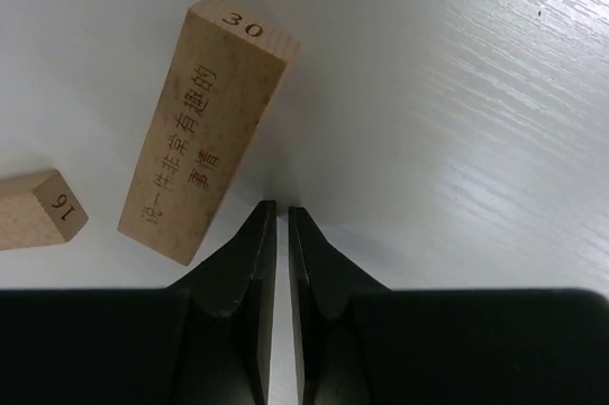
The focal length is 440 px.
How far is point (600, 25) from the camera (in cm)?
10.0
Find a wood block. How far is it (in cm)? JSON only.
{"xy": [229, 63], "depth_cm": 9.9}
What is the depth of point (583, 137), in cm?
11.4
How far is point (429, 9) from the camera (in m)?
0.11
